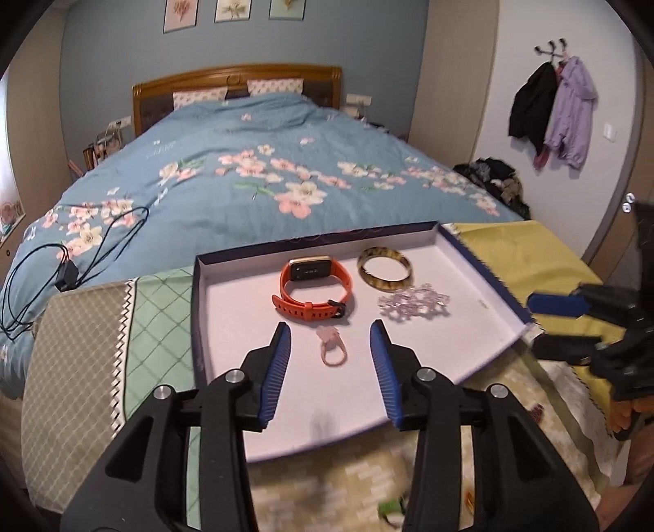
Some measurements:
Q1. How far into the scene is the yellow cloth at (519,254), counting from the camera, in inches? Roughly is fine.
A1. Roughly 13 in from the viewpoint.

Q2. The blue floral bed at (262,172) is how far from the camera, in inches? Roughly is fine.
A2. The camera is 23 in from the blue floral bed at (262,172).

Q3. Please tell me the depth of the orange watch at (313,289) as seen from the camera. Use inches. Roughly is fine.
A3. Looks like 10 in.

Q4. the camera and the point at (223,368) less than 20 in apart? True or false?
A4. True.

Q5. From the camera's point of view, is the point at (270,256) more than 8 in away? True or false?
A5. True.

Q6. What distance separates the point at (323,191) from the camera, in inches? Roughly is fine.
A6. Close to 22 in.

